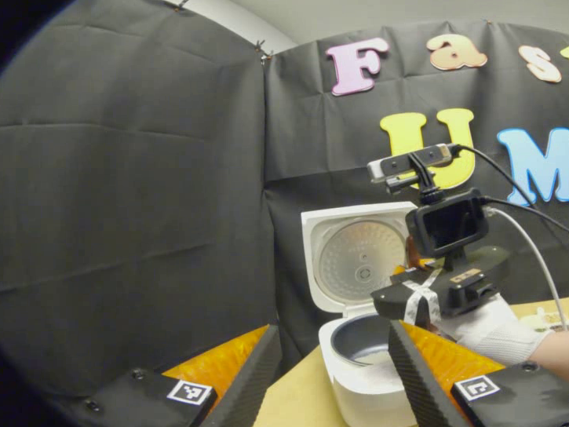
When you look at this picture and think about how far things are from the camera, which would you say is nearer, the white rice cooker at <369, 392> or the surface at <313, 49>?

Pretty sure it's the white rice cooker at <369, 392>.

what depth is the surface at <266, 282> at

The surface at <266, 282> sits about 103.8 centimeters away.

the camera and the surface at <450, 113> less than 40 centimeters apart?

No.

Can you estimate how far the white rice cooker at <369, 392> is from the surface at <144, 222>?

roughly 72.4 centimeters

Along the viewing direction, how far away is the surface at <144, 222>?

It's 67.3 centimeters away.

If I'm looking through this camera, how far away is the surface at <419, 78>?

Around 76.8 centimeters.

